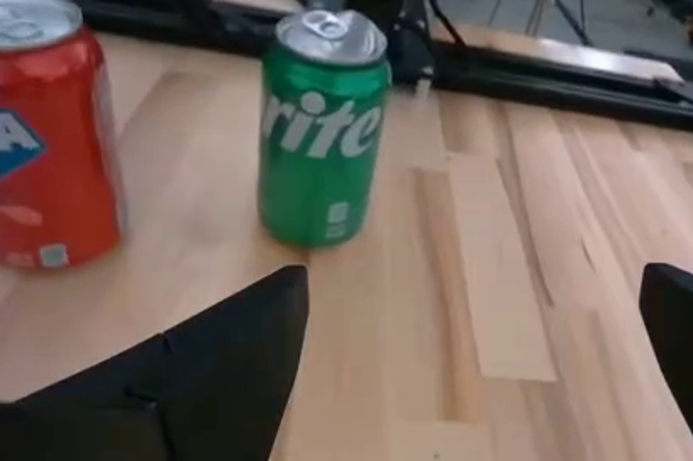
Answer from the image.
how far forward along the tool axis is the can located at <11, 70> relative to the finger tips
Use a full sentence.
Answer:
The gripper's remaining advance to be level with the can located at <11, 70> is 114 mm.
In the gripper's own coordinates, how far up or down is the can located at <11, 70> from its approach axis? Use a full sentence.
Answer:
In the wrist camera image, the vertical offset of the can located at <11, 70> from the gripper's pointing line is 26 mm up.
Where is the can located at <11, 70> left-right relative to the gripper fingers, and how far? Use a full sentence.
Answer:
To line the gripper up with the can located at <11, 70>, it needs to move 171 mm to the left.
